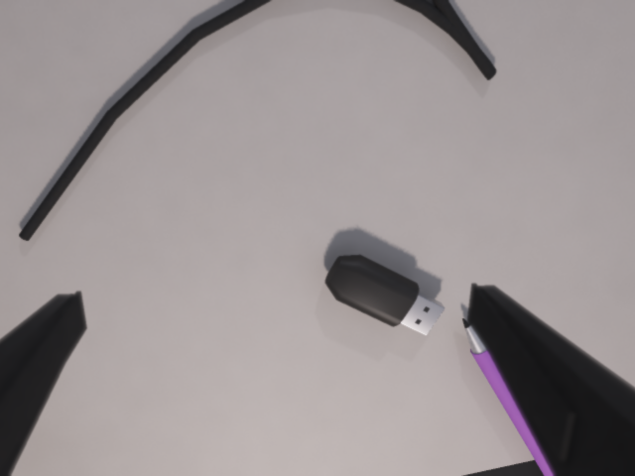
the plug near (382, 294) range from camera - 19 cm
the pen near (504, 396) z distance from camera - 21 cm
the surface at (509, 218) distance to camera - 19 cm
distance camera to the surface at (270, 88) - 17 cm
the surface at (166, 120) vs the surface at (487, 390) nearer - The surface at (166, 120)
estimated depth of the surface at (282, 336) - 20 cm
